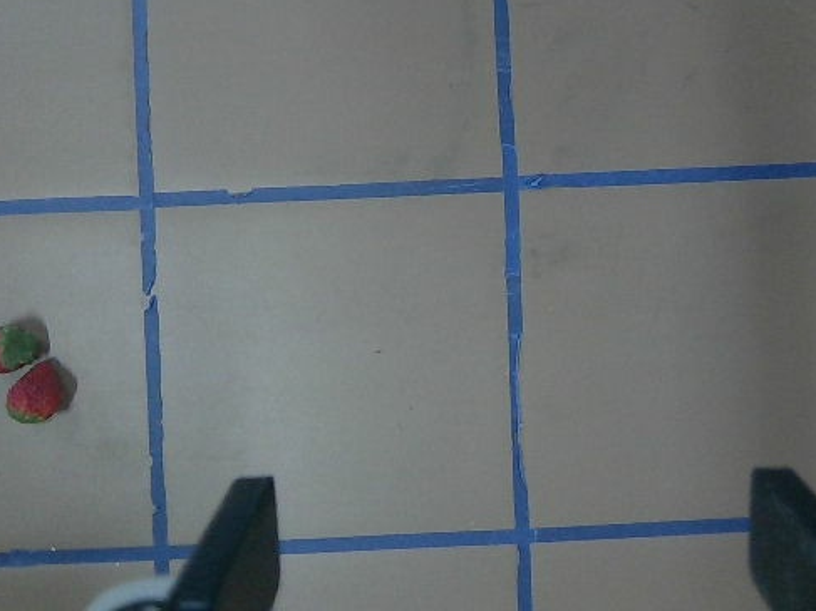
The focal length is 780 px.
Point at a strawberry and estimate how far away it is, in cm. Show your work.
Position in the image: (9, 347)
Edges: (0, 327), (20, 368)
Span in pixels = sqrt((20 - 0)**2 + (368 - 327)**2) = 46 px
Actual span ~ 2.9 cm
Distance from the camera = focal length * actual span / span in pixels = 780 * 2.9 / 46 = 49.2 cm
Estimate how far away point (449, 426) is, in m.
0.53
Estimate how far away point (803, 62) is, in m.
0.53
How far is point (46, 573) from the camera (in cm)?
52.2
